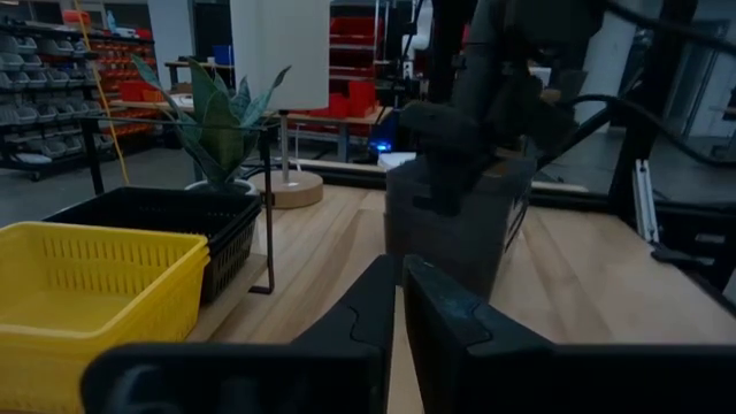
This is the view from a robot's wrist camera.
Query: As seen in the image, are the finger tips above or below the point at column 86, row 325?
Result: The finger tips appear above the point at column 86, row 325 in the image.
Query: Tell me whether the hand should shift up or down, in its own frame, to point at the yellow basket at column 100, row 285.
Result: Go down.
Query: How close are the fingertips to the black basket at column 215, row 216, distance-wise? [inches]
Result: 12.9in away.
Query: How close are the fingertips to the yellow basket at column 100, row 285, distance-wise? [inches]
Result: 11.3in away.
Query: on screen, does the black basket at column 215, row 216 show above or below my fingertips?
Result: The black basket at column 215, row 216 appears above the fingertips in the 2D image.
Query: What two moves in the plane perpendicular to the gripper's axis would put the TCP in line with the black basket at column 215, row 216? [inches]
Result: Go 6.8in to the left and 3.2in down.
